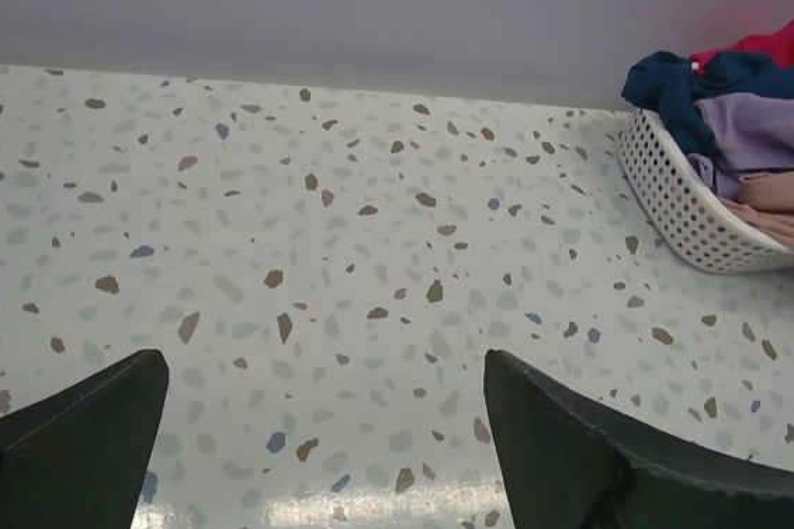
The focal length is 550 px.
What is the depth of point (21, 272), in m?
0.421
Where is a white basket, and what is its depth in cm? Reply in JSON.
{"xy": [707, 237], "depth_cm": 50.4}
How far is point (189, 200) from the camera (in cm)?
48.5
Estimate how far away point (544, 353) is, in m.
0.468
